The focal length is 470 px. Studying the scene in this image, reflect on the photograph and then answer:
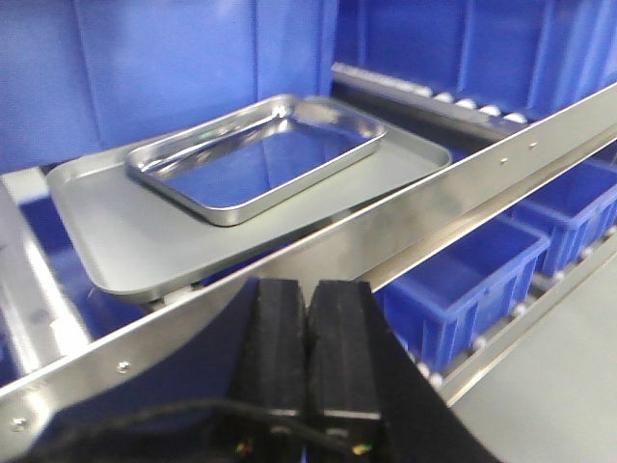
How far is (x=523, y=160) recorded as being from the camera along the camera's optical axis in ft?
1.75

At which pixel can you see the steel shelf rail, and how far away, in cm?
(424, 206), 44.0 cm

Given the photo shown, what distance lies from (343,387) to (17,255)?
32.3cm

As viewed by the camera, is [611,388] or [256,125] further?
[611,388]

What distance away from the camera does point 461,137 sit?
24.75 inches

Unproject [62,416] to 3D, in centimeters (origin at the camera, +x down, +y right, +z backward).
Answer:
(2.6, -2.9, -6.0)

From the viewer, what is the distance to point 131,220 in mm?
431

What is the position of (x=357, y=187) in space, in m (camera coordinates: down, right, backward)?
(-0.023, 0.061, -0.482)

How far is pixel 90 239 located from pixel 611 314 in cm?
131.8

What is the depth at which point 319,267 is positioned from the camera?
0.36 meters

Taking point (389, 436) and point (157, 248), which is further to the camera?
point (157, 248)

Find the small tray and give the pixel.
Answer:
(258, 155)

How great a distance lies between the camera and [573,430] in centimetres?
106.2

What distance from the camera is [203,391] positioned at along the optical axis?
6.7 cm

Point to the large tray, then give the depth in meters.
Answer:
[117,236], 0.410 meters

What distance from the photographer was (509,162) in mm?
515

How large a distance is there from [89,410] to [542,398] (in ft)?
4.19

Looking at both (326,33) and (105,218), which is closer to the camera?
(105,218)

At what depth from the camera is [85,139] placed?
0.50 meters

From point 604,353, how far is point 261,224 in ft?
3.72
